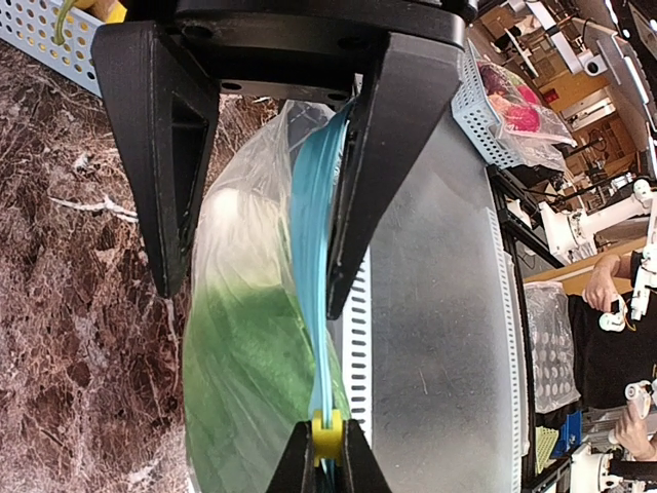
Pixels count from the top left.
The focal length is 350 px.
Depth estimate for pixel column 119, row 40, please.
It's roughly 6.5cm from the lens.
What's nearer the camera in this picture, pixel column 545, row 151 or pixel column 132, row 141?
Pixel column 132, row 141 is closest.
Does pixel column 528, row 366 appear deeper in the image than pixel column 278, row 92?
yes
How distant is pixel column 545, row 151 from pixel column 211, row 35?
I get 76.7cm.
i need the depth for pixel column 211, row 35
It's 7.7cm away.
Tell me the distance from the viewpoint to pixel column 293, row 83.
I'd say 11.1cm.
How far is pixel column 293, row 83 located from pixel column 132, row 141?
Looks like 5.8cm.
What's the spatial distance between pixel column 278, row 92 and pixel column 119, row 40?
It's about 6.5cm.
